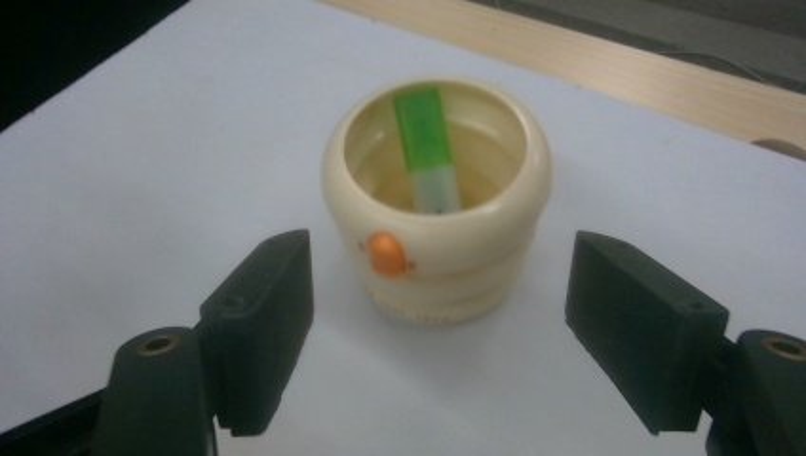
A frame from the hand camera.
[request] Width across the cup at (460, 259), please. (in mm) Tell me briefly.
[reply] roughly 92 mm
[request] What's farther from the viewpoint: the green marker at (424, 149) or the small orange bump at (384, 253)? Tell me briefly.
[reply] It would be the green marker.
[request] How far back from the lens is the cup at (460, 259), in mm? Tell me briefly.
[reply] 166 mm, roughly.
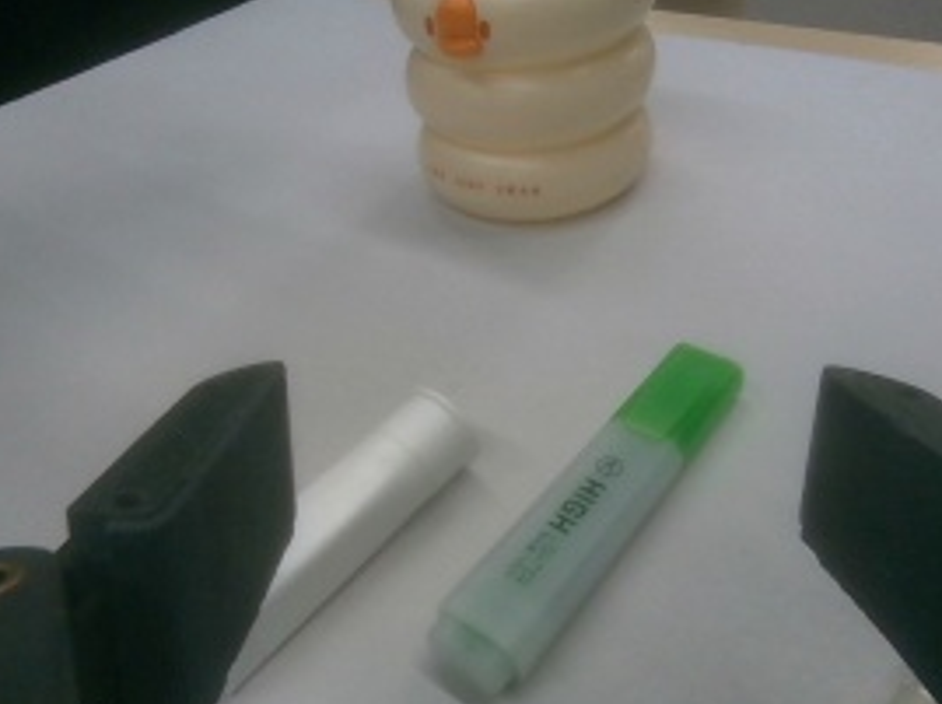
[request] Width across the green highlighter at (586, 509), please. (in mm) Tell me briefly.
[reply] roughly 23 mm
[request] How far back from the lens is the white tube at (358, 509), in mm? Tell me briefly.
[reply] 192 mm, roughly.
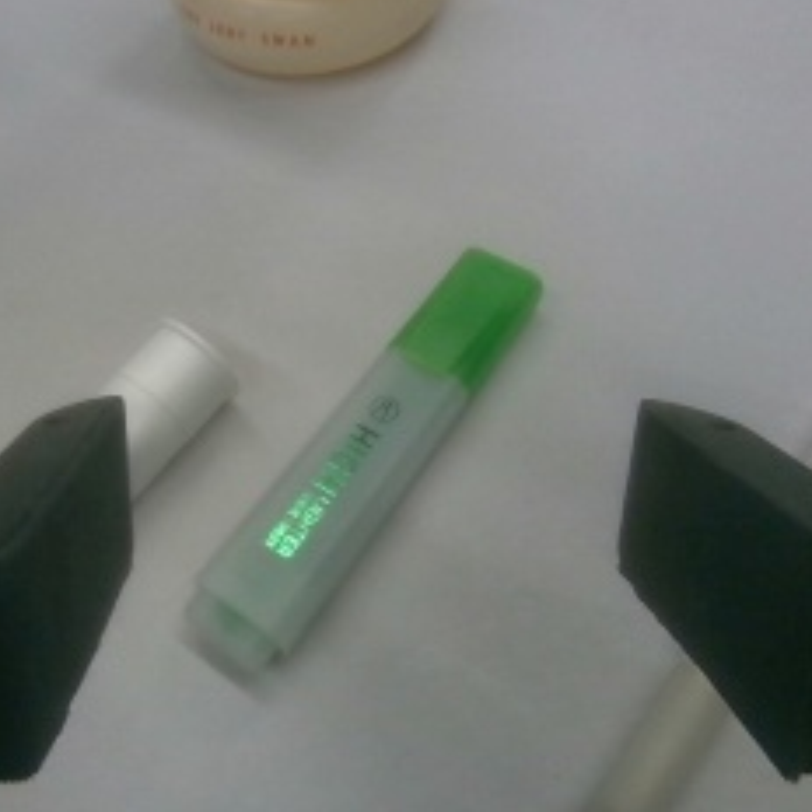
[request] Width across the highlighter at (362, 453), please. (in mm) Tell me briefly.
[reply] roughly 25 mm
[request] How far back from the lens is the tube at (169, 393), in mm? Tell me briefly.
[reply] 177 mm, roughly.
